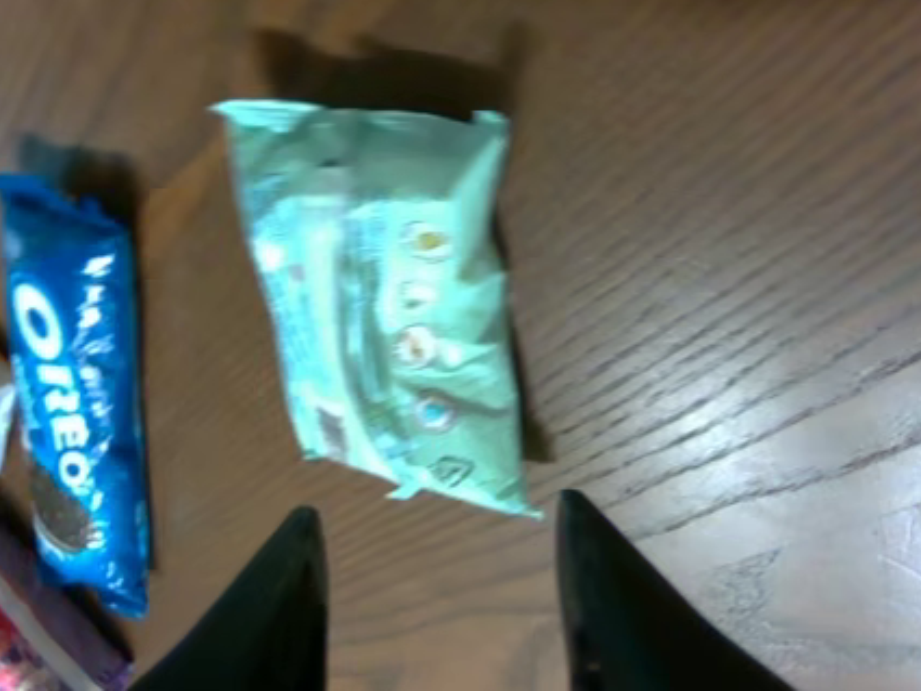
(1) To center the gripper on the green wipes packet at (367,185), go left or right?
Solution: Confirmed: left.
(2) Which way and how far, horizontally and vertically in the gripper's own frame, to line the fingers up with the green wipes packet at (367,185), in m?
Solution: Move 0.01 m to the left and 0.03 m up.
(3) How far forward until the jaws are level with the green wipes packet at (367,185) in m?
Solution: Approx. 0.08 m.
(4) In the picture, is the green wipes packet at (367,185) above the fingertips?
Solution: Yes.
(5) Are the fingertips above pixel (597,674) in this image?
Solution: Yes.
